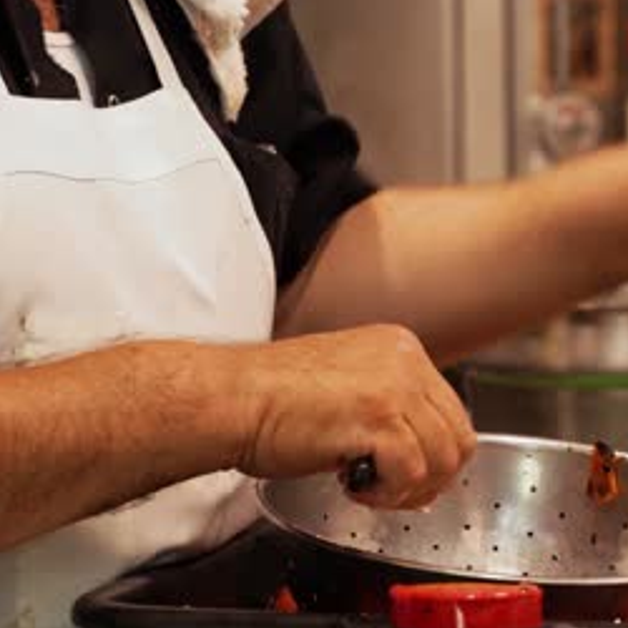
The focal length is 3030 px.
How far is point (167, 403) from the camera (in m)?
1.70
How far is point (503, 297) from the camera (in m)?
2.18
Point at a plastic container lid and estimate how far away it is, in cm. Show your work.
Position in the image: (468, 609)
Opposite edges: (393, 609), (543, 609)
Span in pixels = 543 − 393 = 150 px
Real span ≈ 7.8 cm
Depth = focal length × real span ÷ span in pixels = 3030 × 7.8 ÷ 150 = 157.6 cm
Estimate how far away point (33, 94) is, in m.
1.85
